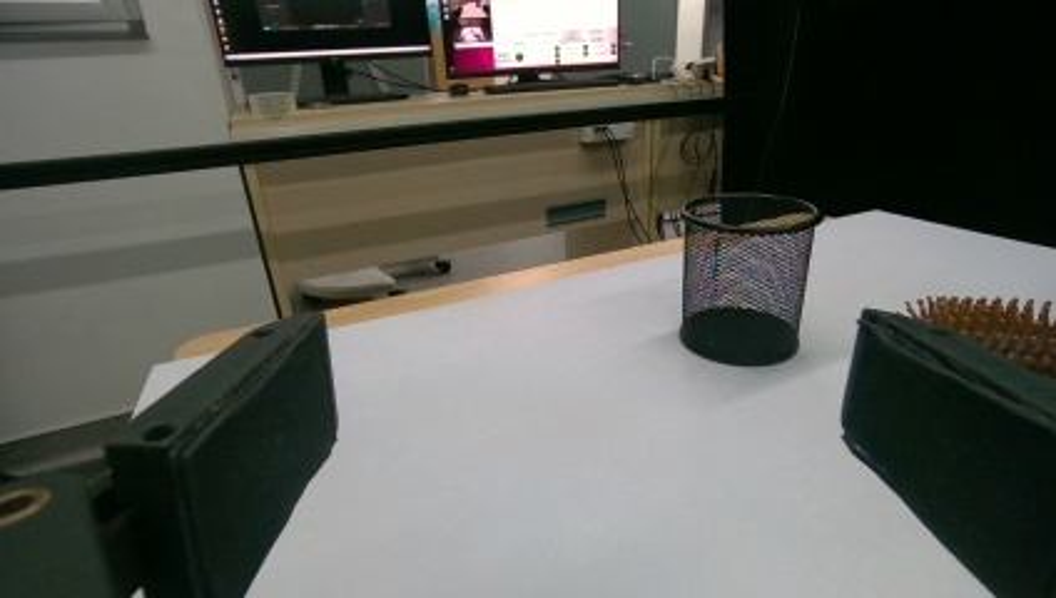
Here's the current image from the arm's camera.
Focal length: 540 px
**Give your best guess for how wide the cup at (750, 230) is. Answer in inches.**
3.0 in

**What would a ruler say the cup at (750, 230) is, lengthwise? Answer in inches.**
4.9 in

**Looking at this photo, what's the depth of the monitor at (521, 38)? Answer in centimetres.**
174.3 cm

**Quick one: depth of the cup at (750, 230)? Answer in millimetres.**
321 mm

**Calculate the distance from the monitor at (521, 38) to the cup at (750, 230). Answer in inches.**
64.5 in

